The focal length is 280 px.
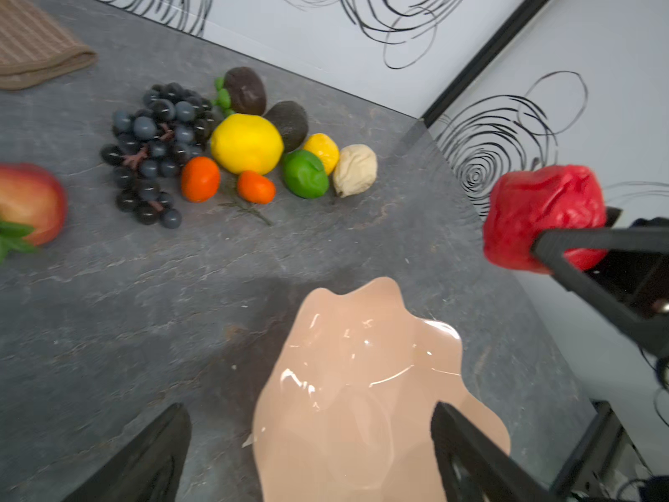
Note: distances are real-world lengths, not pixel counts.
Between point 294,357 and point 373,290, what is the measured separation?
10.6 centimetres

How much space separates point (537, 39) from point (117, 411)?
3.086 ft

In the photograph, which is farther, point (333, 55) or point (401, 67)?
point (401, 67)

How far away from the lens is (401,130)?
2.265ft

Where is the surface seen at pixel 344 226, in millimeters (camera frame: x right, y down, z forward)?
(12, -33, 409)

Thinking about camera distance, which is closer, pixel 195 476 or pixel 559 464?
pixel 195 476

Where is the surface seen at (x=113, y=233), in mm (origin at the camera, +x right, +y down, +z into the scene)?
(-194, -15, 230)

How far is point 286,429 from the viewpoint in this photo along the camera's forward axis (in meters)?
0.207

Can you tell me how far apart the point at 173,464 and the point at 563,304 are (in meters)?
0.774

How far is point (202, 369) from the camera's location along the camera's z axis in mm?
221

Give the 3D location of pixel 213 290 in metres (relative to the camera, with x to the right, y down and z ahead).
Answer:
(-0.115, 0.035, 0.257)

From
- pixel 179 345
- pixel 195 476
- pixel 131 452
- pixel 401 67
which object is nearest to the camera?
pixel 131 452

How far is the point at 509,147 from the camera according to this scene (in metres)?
0.712

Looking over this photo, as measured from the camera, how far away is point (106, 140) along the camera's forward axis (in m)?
0.265

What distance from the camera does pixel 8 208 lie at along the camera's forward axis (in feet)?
0.526

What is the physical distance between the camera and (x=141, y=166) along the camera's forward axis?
24.4cm

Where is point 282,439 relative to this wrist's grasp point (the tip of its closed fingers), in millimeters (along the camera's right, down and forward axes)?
(-29, 74, 103)

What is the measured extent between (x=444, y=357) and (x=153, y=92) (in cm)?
40.6

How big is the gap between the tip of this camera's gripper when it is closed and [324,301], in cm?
15.0

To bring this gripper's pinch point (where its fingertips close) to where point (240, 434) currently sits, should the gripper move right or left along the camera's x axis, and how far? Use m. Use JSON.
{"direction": "left", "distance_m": 0.067}

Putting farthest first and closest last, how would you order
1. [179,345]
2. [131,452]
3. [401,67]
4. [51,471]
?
[401,67] > [179,345] > [51,471] > [131,452]

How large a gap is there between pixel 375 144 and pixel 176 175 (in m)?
0.416

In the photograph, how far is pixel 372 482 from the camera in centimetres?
25.3

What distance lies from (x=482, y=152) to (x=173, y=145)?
744 mm

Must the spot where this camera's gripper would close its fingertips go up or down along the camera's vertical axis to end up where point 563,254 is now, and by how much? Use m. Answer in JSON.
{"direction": "up", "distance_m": 0.050}

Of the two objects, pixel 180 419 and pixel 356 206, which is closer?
pixel 180 419

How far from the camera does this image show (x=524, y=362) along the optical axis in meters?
0.502
